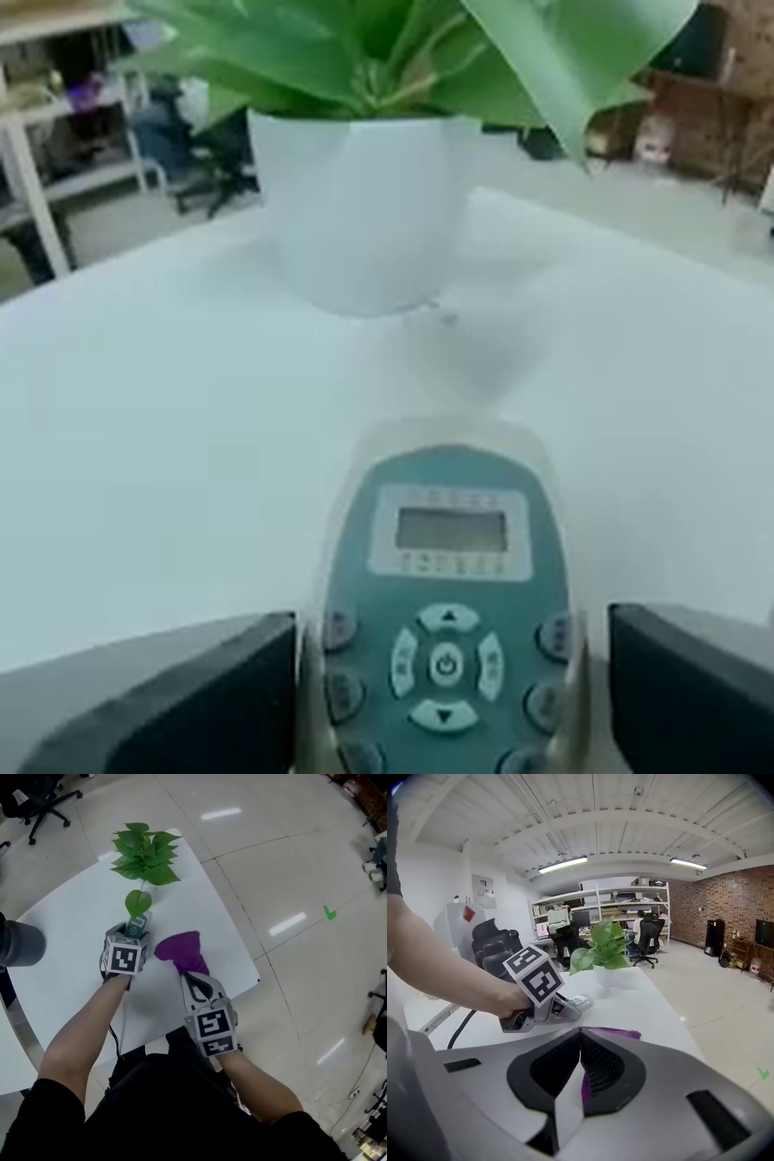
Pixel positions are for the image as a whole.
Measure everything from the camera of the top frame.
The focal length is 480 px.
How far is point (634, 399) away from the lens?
17.0 centimetres

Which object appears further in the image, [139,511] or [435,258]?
[435,258]

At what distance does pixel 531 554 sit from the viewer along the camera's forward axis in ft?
0.34

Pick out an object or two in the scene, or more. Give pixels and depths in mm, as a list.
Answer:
- small grey-green plastic remote control (444,640): 95 mm

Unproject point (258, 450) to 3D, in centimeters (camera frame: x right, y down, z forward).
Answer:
(-4.2, 2.1, 15.9)

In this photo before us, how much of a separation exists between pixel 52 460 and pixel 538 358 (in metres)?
0.19

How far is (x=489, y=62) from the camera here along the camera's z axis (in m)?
0.16

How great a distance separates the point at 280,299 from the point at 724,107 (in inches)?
151.19

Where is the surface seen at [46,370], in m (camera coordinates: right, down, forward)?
(-0.149, -0.006, 0.195)

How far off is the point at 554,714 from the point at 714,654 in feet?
0.11

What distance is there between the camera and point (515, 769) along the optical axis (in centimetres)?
7.8

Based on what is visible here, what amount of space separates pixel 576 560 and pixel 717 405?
9.7cm

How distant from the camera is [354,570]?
106 millimetres

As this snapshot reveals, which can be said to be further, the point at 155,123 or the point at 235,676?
the point at 155,123

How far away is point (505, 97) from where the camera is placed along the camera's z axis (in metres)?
0.15

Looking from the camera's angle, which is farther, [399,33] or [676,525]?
[399,33]

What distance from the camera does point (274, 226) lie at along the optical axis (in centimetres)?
20.8

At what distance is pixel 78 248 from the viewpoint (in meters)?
2.08
